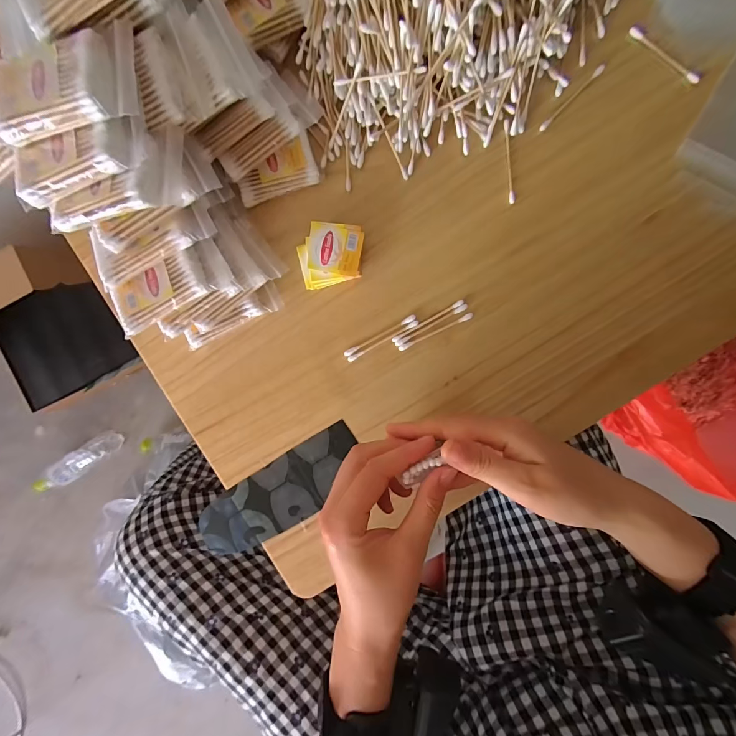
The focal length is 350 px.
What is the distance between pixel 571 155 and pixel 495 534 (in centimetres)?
36.8

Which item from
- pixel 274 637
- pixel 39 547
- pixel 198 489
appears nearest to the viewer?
pixel 274 637

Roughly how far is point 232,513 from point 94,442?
76.5 centimetres

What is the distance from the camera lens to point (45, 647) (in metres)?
0.962

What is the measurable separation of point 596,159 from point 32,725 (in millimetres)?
1701

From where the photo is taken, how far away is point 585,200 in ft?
1.030

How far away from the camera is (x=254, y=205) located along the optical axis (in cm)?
31.9

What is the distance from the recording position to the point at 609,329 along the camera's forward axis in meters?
0.319

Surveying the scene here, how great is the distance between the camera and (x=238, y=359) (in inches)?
13.17

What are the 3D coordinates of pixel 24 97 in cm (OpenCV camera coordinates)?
(-20.5, -16.2, 21.2)

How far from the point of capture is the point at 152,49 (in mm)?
229

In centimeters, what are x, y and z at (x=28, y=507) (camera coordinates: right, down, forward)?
(-85.8, 35.3, 89.6)

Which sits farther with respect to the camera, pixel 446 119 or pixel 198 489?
pixel 198 489

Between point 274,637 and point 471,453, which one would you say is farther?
point 274,637

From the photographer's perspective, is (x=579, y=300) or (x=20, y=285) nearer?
(x=579, y=300)

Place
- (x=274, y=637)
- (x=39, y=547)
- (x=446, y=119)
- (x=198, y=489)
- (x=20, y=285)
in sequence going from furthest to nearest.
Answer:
(x=39, y=547) → (x=20, y=285) → (x=198, y=489) → (x=274, y=637) → (x=446, y=119)

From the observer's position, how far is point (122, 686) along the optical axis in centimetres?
96.2

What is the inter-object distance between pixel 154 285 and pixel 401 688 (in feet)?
1.115

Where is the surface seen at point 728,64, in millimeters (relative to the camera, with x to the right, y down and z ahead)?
(306, -258, 302)

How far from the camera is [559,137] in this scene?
1.017 ft

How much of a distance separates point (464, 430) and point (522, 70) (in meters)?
0.288

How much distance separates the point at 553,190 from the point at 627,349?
157 millimetres

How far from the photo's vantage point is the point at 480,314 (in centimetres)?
31.8
